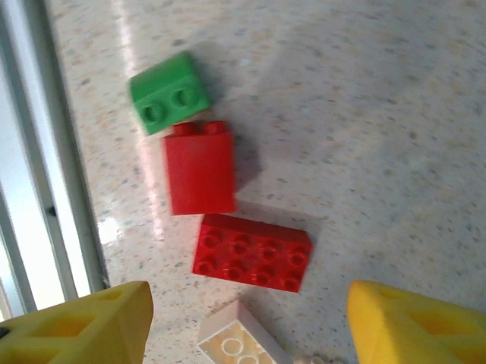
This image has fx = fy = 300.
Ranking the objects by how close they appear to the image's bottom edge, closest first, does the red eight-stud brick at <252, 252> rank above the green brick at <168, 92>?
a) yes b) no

a)

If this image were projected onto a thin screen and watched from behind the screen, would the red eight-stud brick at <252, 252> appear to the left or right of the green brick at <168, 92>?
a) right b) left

b)

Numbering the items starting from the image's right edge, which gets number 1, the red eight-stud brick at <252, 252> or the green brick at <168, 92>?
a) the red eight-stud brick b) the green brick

a)

